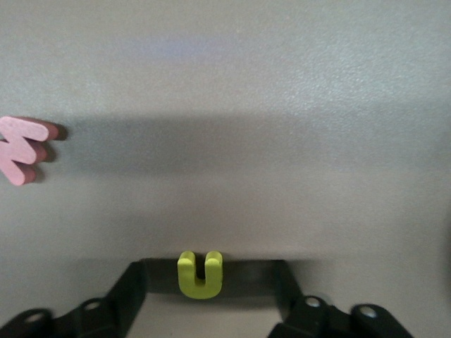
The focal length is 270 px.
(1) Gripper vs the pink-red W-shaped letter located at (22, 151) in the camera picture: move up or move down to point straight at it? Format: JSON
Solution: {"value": "up"}
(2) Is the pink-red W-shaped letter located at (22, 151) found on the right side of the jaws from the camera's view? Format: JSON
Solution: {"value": false}
